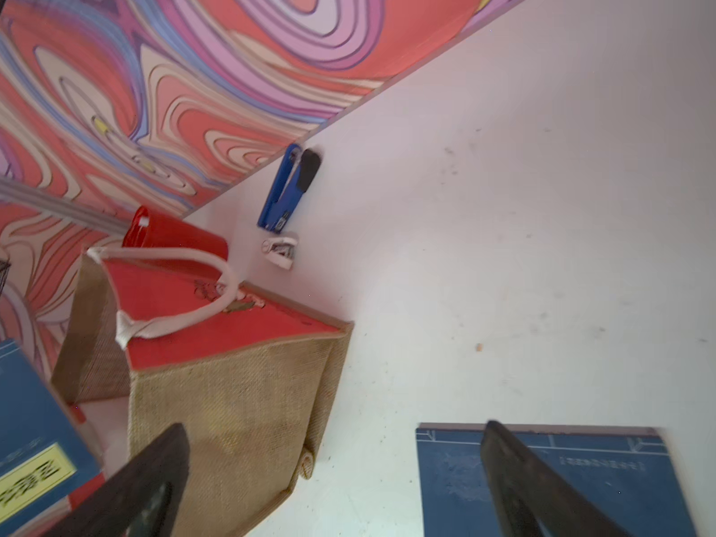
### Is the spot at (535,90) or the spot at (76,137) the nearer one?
spot at (535,90)

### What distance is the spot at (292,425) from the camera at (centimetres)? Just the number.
32.6

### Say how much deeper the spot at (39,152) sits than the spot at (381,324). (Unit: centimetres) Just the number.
18.9

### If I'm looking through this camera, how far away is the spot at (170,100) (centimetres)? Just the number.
51.2

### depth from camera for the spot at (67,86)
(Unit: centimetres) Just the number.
46.8

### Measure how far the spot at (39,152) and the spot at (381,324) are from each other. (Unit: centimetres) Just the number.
76.7

